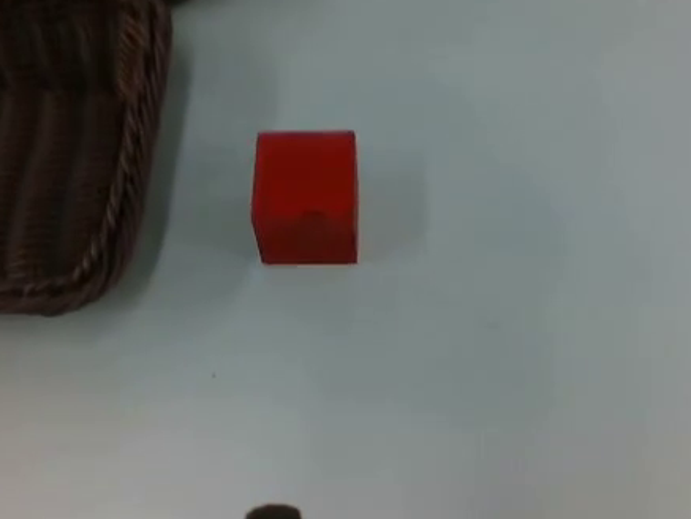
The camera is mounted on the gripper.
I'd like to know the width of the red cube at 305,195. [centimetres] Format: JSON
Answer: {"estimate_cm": 5.0}
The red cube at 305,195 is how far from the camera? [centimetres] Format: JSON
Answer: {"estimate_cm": 45.1}
